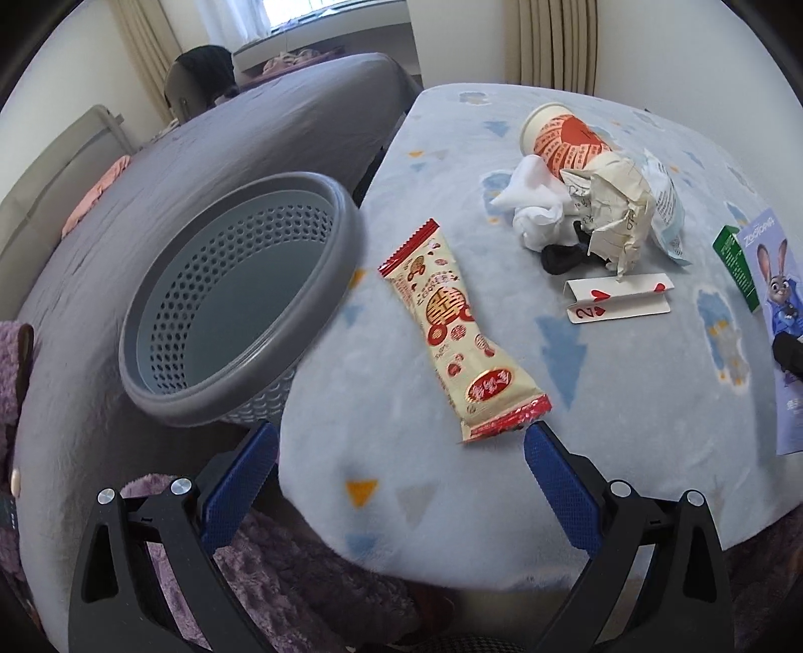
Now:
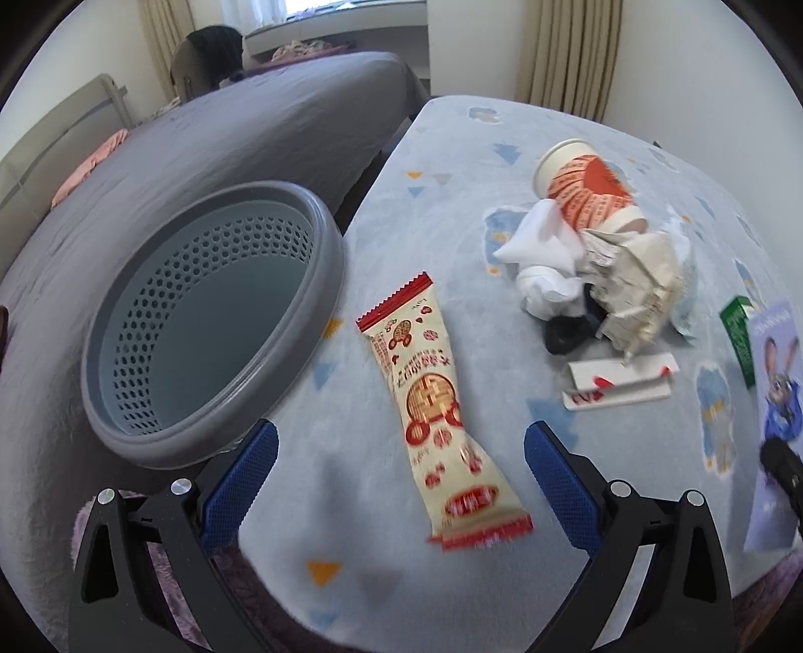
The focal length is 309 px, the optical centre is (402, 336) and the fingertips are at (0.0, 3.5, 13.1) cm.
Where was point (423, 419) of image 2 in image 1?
[440, 322]
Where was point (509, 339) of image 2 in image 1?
[514, 272]
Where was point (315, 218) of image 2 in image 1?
[334, 195]
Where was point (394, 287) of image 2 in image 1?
[408, 236]
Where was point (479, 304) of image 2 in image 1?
[483, 246]
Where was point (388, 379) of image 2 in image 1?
[410, 308]
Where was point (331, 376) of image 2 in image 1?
[359, 315]
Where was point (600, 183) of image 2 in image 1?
[578, 136]
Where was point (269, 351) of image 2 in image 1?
[299, 302]
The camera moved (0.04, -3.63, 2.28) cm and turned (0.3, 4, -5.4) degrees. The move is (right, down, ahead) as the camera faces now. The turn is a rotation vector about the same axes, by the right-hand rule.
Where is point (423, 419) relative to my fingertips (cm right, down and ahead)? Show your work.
Match in image 1: (440, 322)
Lens distortion: small
Corrected for the turn = (440, 322) rotated by (-0.3, -4, 5.4) degrees = (419, 326)
Parallax in y = 326 - 419 = -93 px
Pixels from centre = 326 - 336 = -10 px
Depth = (focal length * move down - pixels from centre * move ahead) / parallax = (309 * (-3.63) - (-10) * 2.28) / (-93) = (-1121.67 - (-22.8)) / (-93) = -1098.87 / (-93) = 11.8 cm
Right of the camera = (x - centre x) * depth / focal length = (423 - 402) * 11.8 / 309 = 0.8 cm
Down from the camera = (y - centre y) * depth / focal length = (419 - 336) * 11.8 / 309 = 3.2 cm
From the fingertips = (right, down, depth) - fingertips = (0.8, 3.2, 11.8) - (0.0, 3.5, 13.1) = (0.8, -0.3, -1.3) cm
Is that point where the fingertips would close? yes
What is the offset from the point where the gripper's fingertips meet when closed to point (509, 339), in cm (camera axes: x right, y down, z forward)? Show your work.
Match in image 1: (514, 272)
Lens distortion: too large to triangulate
Depth ~ 16.8 cm
Right of the camera ~ 6.1 cm
Down from the camera ~ 0.2 cm
From the fingertips = (right, down, depth) - fingertips = (6.1, 0.2, 16.8) - (0.0, 3.5, 13.1) = (6.1, -3.3, 3.7) cm
Is that point where the fingertips would close? no
